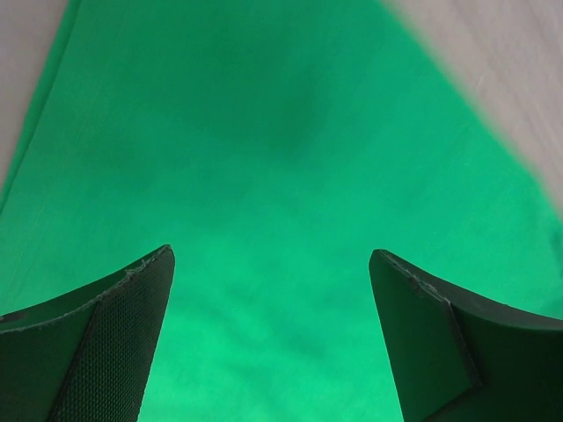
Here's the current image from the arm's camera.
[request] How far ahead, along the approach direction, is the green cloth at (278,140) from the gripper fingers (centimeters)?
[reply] approx. 6.1 cm
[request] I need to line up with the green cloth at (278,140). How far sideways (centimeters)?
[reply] 0.2 cm right
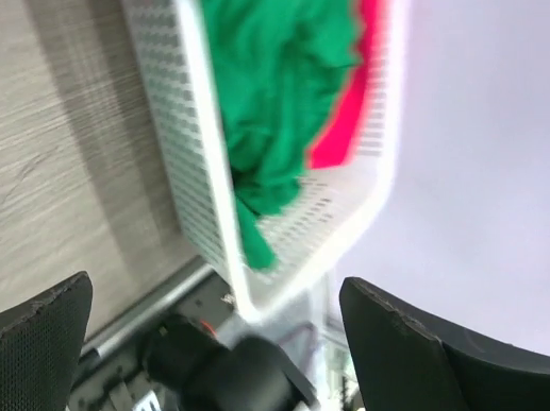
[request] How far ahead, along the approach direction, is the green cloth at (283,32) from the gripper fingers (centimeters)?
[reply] approx. 22.2 cm
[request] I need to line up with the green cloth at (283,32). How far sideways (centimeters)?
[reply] 4.5 cm right
